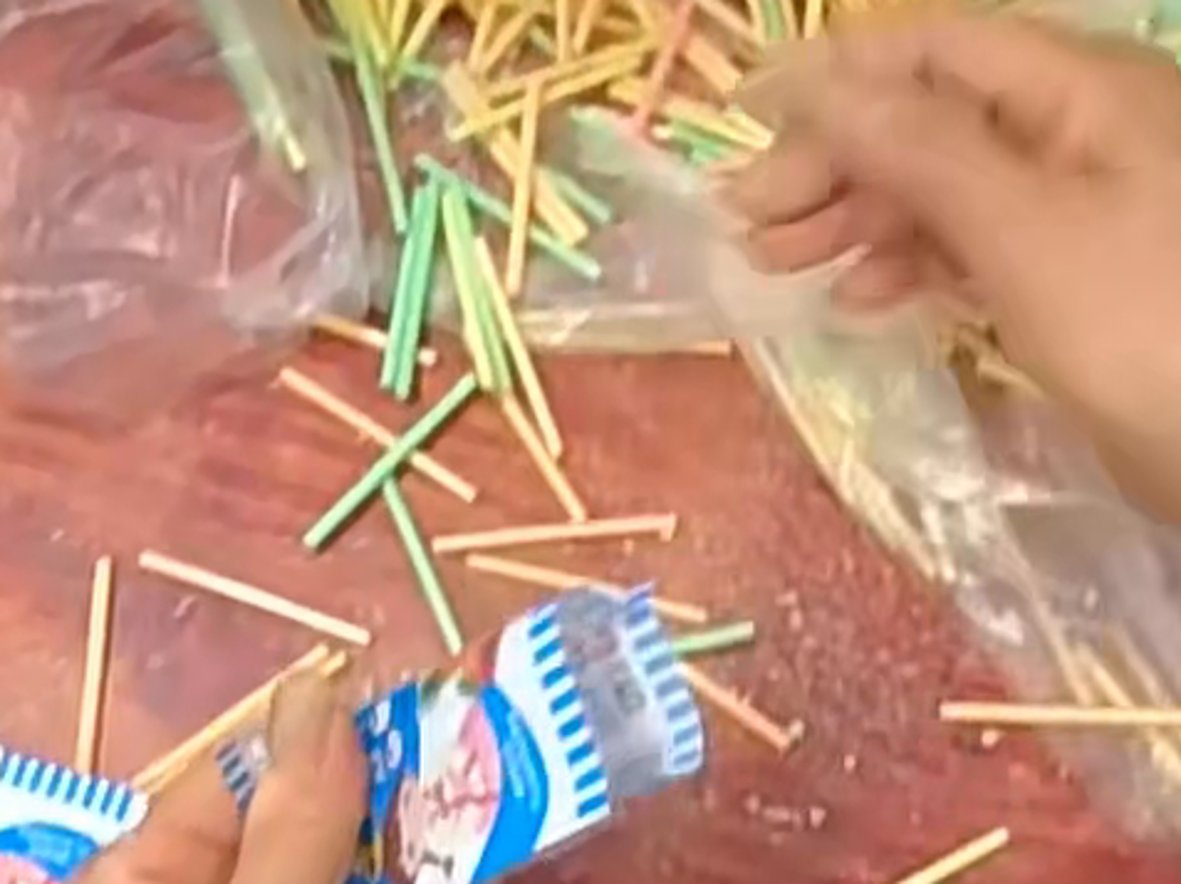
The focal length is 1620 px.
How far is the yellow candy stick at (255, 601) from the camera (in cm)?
40.2
